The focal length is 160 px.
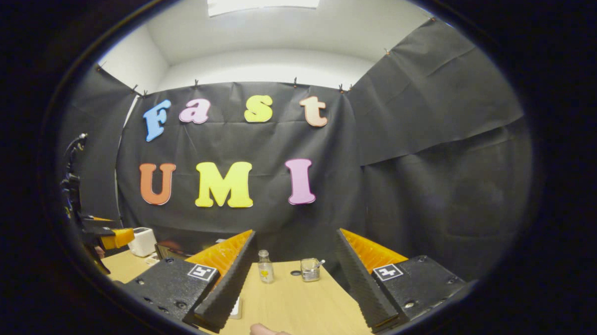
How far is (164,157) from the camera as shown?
0.760 metres

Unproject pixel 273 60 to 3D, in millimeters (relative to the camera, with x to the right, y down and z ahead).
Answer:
(-247, -1237, 1261)

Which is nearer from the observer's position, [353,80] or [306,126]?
[306,126]

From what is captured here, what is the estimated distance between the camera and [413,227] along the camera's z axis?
0.581 m

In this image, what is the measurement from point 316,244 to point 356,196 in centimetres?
44.2

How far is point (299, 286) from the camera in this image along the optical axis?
1.568 ft

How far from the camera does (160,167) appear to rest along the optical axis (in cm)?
73.2

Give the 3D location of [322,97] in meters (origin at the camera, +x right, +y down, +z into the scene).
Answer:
(0.196, -0.645, 1.169)

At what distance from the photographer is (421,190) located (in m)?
0.572

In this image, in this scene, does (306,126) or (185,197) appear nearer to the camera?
(185,197)

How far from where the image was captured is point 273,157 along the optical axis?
974 mm

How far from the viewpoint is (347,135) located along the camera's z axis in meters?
1.113

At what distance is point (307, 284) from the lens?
49.2 centimetres

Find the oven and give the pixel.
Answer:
[171,251]

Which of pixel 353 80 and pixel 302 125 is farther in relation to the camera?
pixel 353 80

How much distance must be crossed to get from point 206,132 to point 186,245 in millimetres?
833

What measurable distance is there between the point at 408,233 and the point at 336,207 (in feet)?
1.665

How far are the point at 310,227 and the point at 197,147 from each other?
0.927 metres
